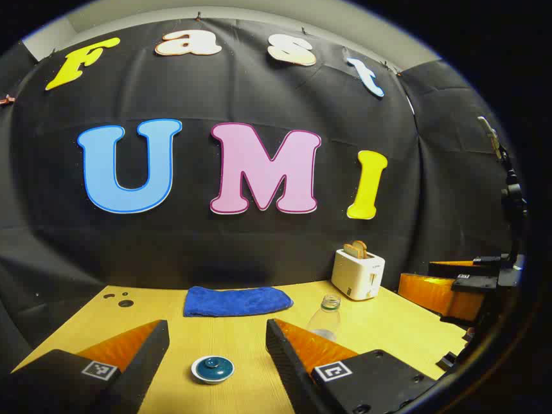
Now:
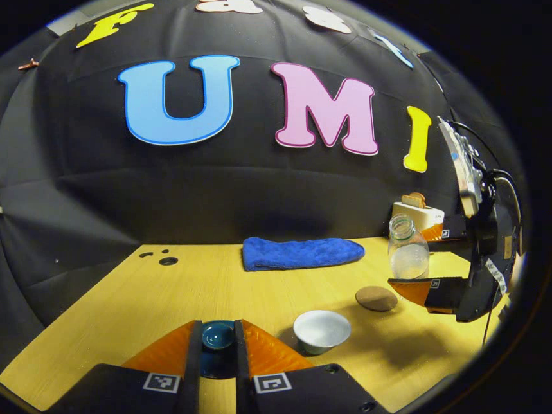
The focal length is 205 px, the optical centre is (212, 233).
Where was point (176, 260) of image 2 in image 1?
[132, 302]
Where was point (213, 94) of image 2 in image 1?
[156, 164]
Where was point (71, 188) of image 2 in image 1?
[47, 236]
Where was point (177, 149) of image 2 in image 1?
[127, 216]
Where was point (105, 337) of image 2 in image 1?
hidden
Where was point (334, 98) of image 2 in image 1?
[272, 158]
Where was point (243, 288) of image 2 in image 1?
[178, 332]
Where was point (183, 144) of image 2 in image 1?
[131, 213]
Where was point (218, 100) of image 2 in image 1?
[160, 171]
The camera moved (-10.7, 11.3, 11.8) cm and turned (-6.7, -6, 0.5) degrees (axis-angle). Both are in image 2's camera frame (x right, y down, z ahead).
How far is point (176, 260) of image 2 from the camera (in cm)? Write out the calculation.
Match in image 1: (132, 302)
Lens distortion: too large to triangulate
Estimated depth ≈ 57.5 cm
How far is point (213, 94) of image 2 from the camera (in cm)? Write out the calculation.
Match in image 1: (156, 164)
Lens distortion: too large to triangulate
Estimated depth ≈ 41.8 cm
